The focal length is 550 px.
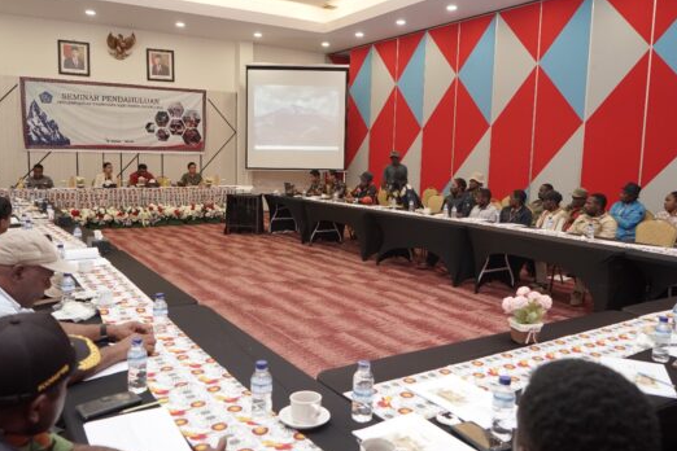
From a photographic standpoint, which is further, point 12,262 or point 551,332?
point 551,332

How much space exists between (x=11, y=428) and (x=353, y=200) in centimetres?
732

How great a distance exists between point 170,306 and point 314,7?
8.77 metres

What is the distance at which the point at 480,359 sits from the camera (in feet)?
6.90

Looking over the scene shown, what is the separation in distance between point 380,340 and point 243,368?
226 cm

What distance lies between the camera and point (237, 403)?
5.42 ft

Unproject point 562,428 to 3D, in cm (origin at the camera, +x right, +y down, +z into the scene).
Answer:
(31, 28, 76)

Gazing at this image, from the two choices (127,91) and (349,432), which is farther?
(127,91)

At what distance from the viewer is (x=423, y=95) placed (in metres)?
9.81

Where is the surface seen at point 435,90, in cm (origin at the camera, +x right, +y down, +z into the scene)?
(169, -236, 955)

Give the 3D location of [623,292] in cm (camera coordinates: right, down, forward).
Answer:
(225, 53, 431)

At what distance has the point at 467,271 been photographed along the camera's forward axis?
5.77 meters

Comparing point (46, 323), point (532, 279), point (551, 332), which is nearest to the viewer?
point (46, 323)

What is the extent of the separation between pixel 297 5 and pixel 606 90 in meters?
5.78

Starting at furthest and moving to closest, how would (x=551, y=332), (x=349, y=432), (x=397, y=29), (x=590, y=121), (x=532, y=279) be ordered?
(x=397, y=29), (x=590, y=121), (x=532, y=279), (x=551, y=332), (x=349, y=432)

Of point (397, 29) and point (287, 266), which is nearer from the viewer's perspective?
point (287, 266)

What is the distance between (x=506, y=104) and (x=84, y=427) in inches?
312

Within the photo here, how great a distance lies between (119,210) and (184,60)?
141 inches

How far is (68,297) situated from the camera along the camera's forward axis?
9.07 ft

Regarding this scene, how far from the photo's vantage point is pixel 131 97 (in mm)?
10719

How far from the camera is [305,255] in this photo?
293 inches

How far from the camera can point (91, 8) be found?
9042mm

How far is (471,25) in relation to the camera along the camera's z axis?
29.0ft
